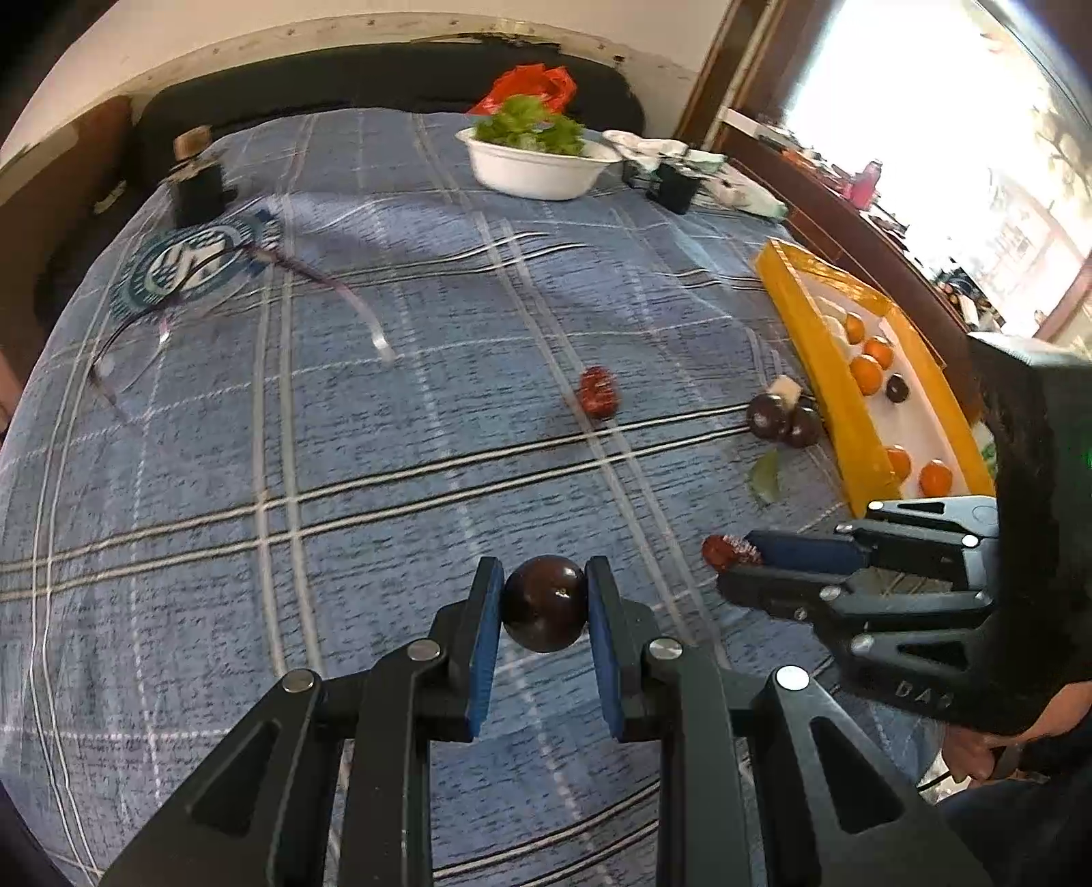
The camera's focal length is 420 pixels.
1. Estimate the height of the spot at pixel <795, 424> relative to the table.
about 16 mm
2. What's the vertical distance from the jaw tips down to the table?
about 31 mm
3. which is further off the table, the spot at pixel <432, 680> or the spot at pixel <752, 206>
the spot at pixel <432, 680>
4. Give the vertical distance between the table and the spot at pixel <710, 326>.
about 17 mm
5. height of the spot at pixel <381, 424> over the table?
about 0 mm
